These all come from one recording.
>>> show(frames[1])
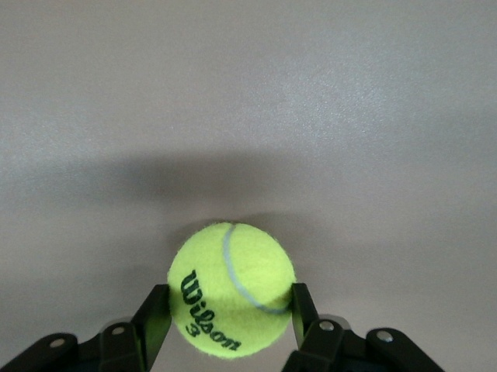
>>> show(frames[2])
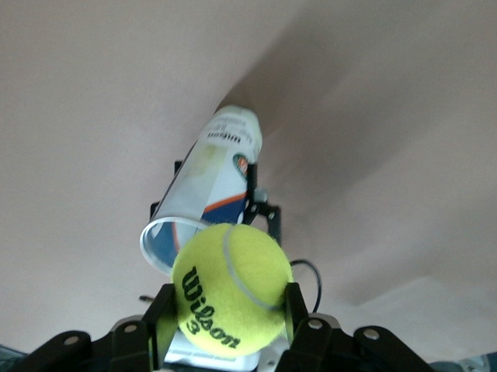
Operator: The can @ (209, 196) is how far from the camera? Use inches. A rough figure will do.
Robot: 9 inches
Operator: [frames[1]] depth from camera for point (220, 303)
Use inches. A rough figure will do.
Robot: 5 inches
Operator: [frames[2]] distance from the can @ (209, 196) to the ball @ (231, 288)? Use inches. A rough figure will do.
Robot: 4 inches
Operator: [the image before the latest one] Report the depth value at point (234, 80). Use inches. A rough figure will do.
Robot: 7 inches
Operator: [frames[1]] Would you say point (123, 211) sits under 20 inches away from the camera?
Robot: yes
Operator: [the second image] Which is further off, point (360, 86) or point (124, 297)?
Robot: point (124, 297)
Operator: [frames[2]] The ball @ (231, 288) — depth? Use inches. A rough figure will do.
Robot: 5 inches
